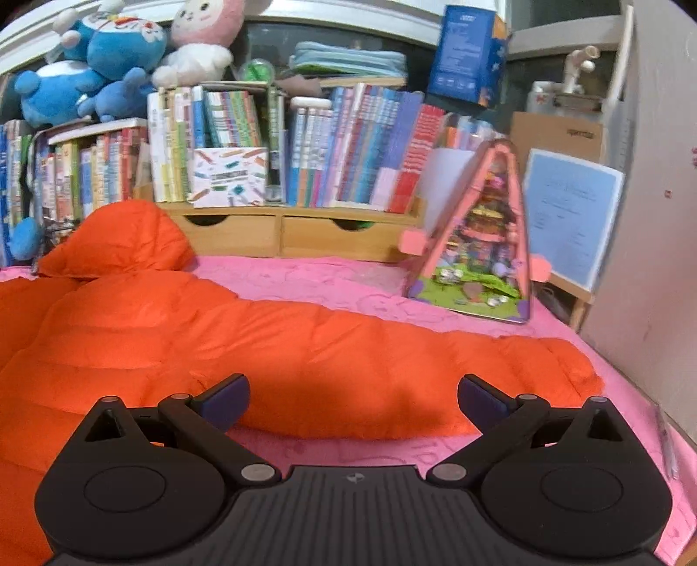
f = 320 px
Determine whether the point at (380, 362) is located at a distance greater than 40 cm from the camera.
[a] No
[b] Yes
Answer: a
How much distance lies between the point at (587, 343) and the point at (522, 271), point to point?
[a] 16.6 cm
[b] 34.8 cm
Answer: a
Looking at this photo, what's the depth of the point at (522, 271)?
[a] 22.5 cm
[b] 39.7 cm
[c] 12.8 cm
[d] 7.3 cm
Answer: b
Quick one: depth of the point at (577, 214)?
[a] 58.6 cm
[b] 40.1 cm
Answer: b
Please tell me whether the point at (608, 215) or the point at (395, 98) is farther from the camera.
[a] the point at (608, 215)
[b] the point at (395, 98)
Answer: b
